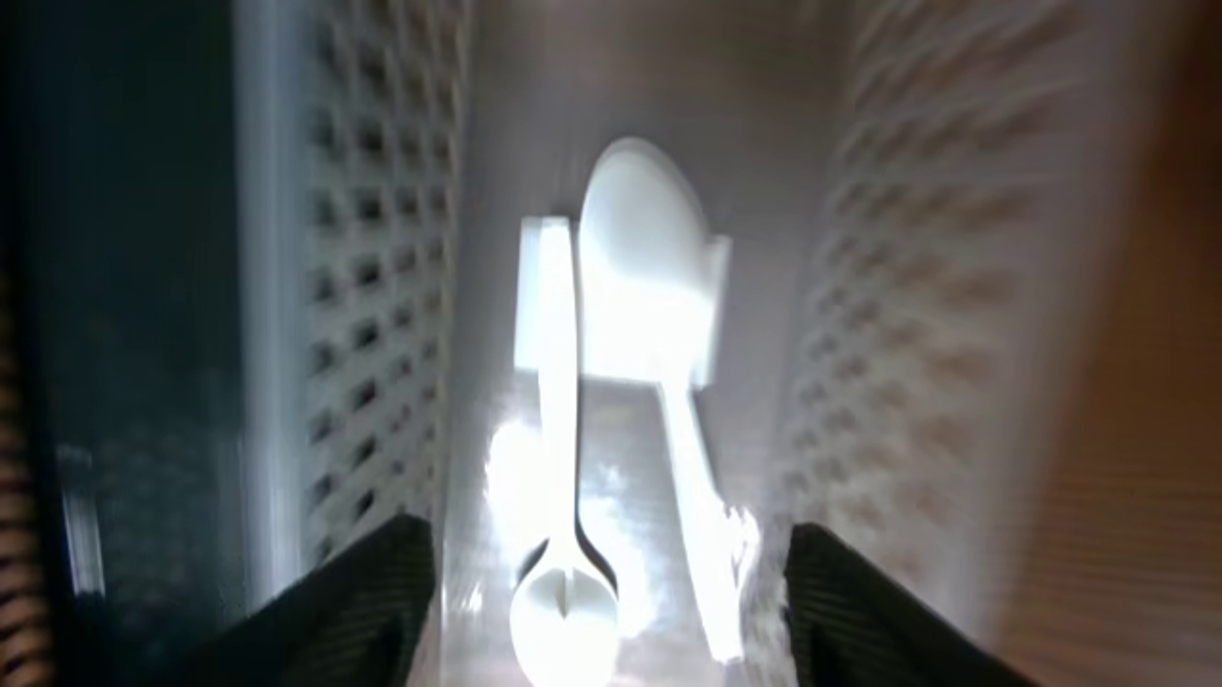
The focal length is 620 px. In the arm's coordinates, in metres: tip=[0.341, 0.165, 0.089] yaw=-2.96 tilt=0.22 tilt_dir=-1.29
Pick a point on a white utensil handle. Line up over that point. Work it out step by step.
White utensil handle: pixel (558, 292)
Going straight down, the gripper lands at: (613, 389)
Gap right in the image ≈ -0.016 m
Gap up in the image ≈ 0.030 m
Image right, in the arm's axes = (cos(yaw), sin(yaw)) = (cos(-2.96), sin(-2.96)) = (-0.984, -0.181)
Image up, in the arm's axes = (-sin(yaw), cos(yaw)) = (0.181, -0.984)
Move = gap right × image right + gap up × image up = -0.016 × (-0.984, -0.181) + 0.030 × (0.181, -0.984) = (0.021, -0.027) m
Goal = tip + move = (0.341, 0.165) + (0.021, -0.027) = (0.362, 0.138) m
Length of the move = √(0.021² + (-0.027)²) = 0.034 m
Lined up already (within 0.02 m)? 0.034 ≥ 0.02, so no
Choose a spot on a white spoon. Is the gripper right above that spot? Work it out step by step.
White spoon: pixel (566, 603)
Going straight down, the gripper lands at: (613, 389)
Gap right in the image ≈ -0.015 m
Gap up in the image ≈ -0.076 m
Image right, in the arm's axes = (cos(yaw), sin(yaw)) = (cos(-2.96), sin(-2.96)) = (-0.984, -0.181)
Image up, in the arm's axes = (-sin(yaw), cos(yaw)) = (0.181, -0.984)
Move = gap right × image right + gap up × image up = -0.015 × (-0.984, -0.181) + (-0.076) × (0.181, -0.984) = (0.001, 0.077) m
Goal = tip + move = (0.341, 0.165) + (0.001, 0.077) = (0.342, 0.242) m
Length of the move = √(0.001² + 0.077²) = 0.077 m
Lined up (within 0.02 m)? 0.077 ≥ 0.02, so no
